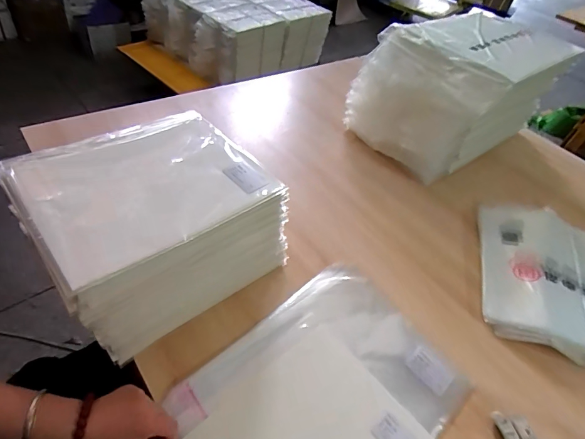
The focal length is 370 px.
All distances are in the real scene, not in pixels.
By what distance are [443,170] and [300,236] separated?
380mm

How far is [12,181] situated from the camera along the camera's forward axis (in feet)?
1.406

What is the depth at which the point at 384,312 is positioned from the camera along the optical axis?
1.963 ft

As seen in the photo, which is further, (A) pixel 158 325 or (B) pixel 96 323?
(A) pixel 158 325

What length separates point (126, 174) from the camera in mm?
465

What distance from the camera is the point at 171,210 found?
0.437 meters

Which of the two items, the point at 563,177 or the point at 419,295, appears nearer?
the point at 419,295

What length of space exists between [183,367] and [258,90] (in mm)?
794

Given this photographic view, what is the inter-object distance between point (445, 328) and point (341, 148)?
1.449ft

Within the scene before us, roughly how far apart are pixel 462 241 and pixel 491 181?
244mm

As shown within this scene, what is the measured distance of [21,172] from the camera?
43.5cm

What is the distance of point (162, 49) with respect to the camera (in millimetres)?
2520

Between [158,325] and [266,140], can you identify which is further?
[266,140]

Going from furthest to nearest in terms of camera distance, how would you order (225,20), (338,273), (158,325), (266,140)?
(225,20)
(266,140)
(338,273)
(158,325)

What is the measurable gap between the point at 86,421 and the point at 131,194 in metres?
0.257

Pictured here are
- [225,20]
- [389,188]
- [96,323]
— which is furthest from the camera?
[225,20]

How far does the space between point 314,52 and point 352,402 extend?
2.519 metres

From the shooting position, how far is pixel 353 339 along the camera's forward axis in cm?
54.7

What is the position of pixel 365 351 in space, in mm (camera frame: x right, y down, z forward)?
(102, 187, 540)

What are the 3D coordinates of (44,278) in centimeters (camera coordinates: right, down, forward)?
(-99.5, 23.8, 139.2)

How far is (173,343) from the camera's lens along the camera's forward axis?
0.513 meters

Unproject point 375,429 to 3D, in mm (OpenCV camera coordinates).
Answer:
(102, 263, 478)

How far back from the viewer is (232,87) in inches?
40.35
